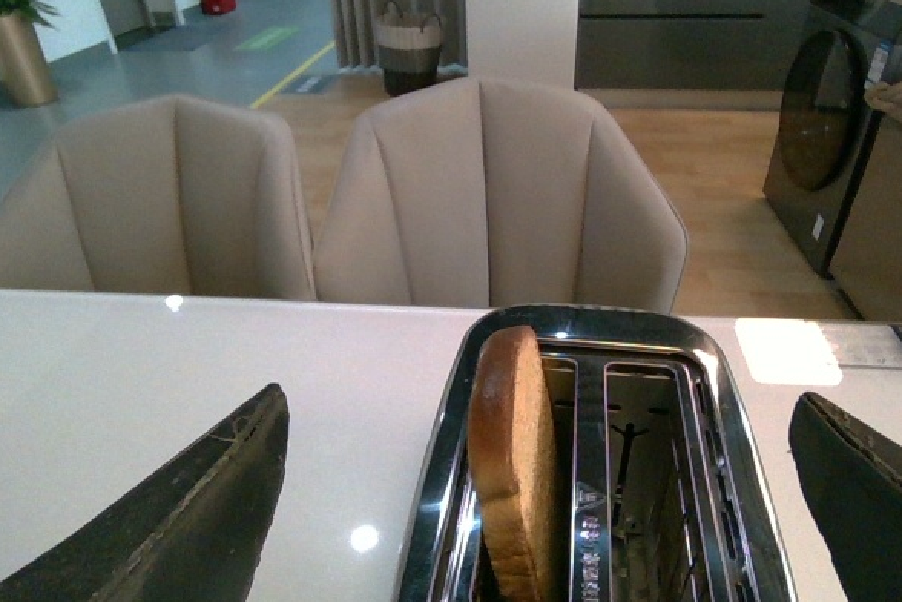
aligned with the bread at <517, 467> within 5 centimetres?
no

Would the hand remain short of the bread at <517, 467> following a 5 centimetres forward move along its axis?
yes

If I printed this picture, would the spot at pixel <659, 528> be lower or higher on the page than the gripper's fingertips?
lower

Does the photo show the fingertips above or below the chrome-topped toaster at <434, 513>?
above

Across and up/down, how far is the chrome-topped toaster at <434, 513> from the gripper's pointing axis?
left 0.031 metres; down 0.145 metres

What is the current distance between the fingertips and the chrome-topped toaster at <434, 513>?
0.176 metres

